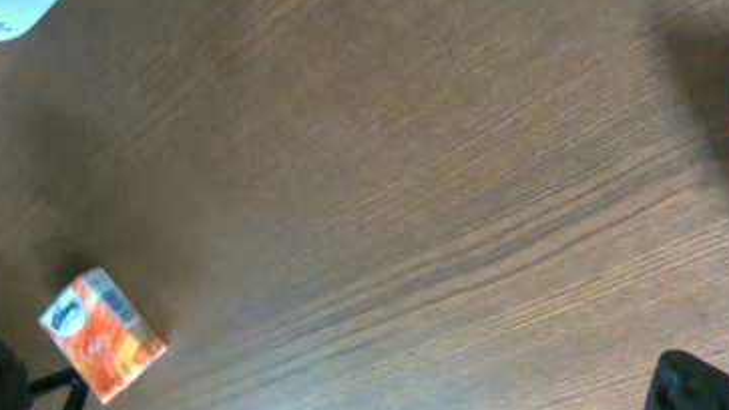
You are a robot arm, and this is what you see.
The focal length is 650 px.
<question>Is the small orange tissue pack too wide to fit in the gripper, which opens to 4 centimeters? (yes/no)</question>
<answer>Yes</answer>
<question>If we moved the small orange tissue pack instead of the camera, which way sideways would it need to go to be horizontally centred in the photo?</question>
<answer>Right</answer>
